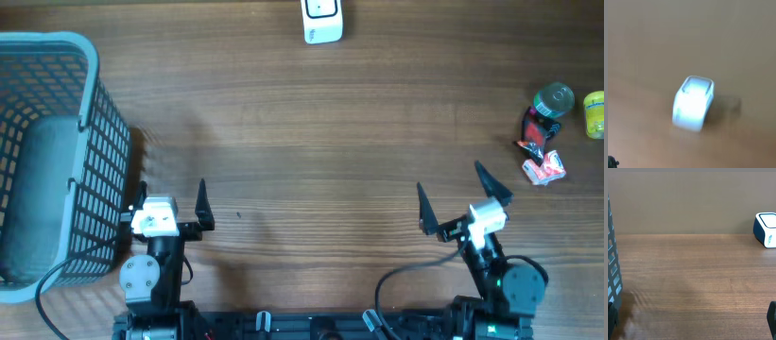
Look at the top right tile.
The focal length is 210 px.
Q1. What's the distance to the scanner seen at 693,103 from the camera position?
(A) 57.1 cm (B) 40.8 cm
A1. (A) 57.1 cm

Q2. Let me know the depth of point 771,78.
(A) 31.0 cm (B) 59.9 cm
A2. (B) 59.9 cm

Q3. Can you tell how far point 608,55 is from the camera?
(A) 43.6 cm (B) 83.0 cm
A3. (B) 83.0 cm

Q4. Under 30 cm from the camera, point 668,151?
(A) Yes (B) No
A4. (B) No

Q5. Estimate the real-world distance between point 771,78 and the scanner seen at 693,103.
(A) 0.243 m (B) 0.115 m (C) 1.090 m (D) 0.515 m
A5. (A) 0.243 m

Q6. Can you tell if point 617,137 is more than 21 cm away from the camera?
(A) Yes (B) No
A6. (A) Yes

